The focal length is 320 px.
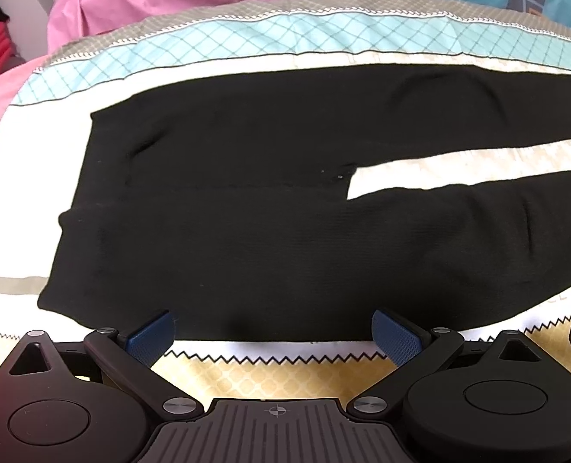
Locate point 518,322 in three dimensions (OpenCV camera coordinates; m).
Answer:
(0.182, 0.070, 0.195)

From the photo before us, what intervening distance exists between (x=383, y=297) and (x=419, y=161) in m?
0.126

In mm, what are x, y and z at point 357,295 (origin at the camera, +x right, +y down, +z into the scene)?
(50, 44, 216)

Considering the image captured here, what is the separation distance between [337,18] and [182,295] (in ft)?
1.184

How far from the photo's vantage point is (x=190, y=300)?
226 mm

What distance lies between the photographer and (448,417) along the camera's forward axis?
5.0 centimetres

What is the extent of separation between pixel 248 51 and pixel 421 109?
0.203 m

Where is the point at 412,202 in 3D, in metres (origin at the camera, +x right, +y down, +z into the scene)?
(0.102, -0.023, 0.241)

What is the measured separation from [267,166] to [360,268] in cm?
11.6

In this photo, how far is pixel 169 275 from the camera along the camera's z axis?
23.6cm

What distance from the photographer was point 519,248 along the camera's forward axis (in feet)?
0.685

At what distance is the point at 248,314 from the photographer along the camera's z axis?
0.218 metres

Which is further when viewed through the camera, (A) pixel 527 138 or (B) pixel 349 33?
(B) pixel 349 33

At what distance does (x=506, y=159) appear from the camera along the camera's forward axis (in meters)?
0.246

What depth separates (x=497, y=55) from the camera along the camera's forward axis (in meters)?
0.293

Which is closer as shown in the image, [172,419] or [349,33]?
[172,419]

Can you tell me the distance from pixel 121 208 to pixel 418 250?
0.254 meters

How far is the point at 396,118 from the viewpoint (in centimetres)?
27.3

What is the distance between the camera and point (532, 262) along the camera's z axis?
7.99 inches

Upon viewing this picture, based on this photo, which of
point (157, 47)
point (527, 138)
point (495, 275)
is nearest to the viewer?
point (495, 275)

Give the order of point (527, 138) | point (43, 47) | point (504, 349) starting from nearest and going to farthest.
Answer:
point (504, 349) → point (527, 138) → point (43, 47)

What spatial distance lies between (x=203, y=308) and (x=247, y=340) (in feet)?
0.131
